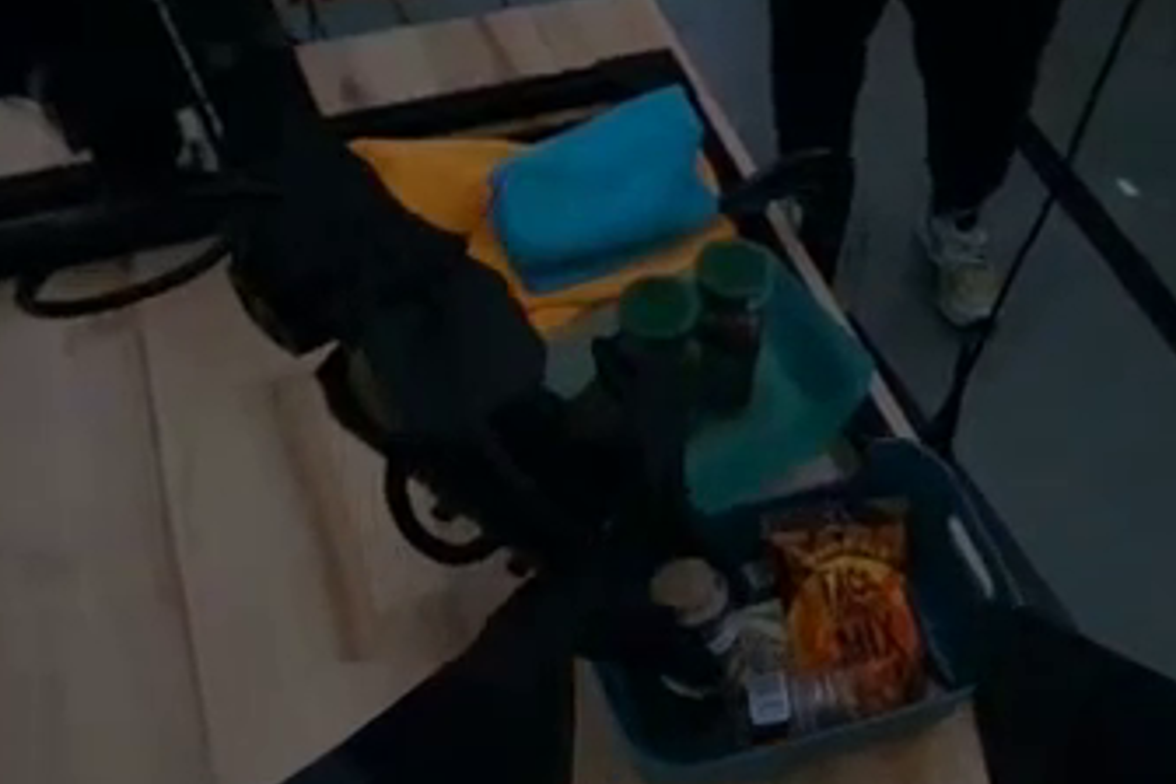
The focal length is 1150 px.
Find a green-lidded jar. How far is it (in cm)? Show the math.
Position in the image: (733, 271)
Edges: (735, 243), (735, 411)
Size in the image = 411 - 243 = 168 px
Real size ≈ 9.5 cm
Distance from the camera = focal length × real size / size in the image = 1150 × 9.5 / 168 = 65.0 cm
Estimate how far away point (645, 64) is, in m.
0.880
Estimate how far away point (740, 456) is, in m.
0.637
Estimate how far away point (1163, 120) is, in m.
2.240
